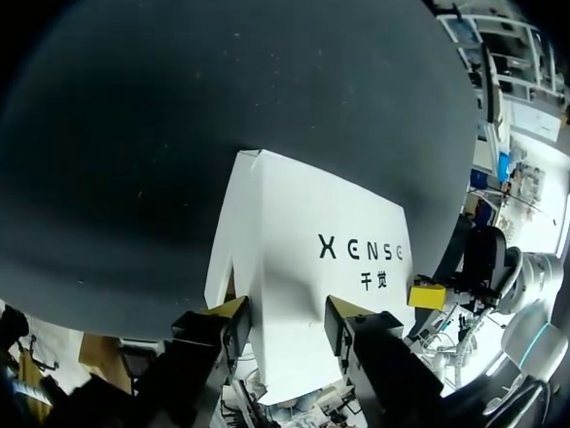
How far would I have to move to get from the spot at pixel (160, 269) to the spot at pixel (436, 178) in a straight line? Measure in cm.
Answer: As the crow flies, the spot at pixel (160, 269) to the spot at pixel (436, 178) is 45.7 centimeters.
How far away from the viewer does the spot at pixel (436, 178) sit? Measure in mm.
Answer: Seen from the camera, the spot at pixel (436, 178) lies at a depth of 319 millimeters.
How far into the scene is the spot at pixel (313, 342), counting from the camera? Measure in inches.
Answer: Along the camera's viewing axis, the spot at pixel (313, 342) is 4.5 inches out.
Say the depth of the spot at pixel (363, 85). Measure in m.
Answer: The spot at pixel (363, 85) is at a depth of 0.184 meters.
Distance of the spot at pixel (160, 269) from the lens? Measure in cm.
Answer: The estimated depth of the spot at pixel (160, 269) from the camera is 15.4 centimeters.
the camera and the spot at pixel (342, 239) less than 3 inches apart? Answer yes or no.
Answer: no
